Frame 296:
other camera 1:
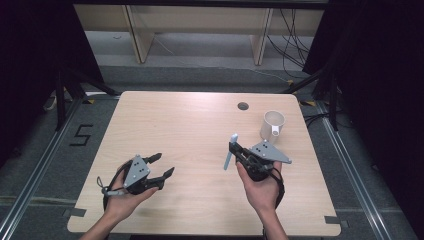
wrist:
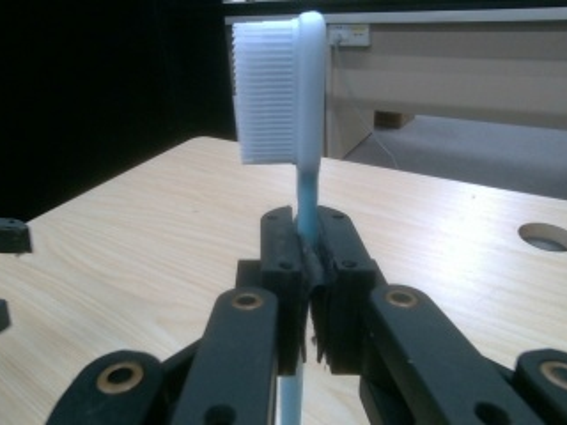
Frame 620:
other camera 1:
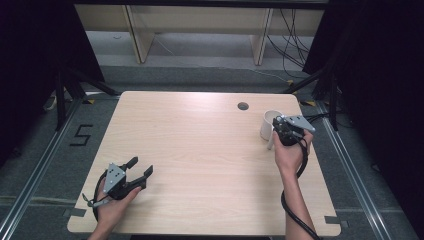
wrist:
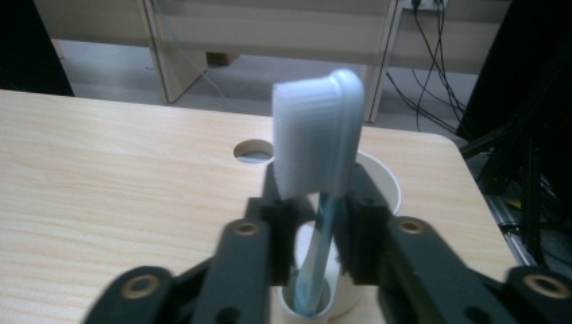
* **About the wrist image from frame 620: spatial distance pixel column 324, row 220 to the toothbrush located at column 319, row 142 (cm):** 2.5
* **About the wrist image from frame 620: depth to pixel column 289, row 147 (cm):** 6.8
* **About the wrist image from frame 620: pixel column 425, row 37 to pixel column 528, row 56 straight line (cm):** 44.2
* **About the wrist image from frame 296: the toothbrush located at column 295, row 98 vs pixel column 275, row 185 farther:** pixel column 275, row 185
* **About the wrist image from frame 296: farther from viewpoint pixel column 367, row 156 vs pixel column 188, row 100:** pixel column 367, row 156
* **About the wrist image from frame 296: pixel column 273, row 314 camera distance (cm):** 6.7
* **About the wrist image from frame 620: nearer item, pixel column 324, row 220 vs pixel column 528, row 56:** pixel column 324, row 220
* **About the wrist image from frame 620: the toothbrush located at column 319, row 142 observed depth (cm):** 6.8
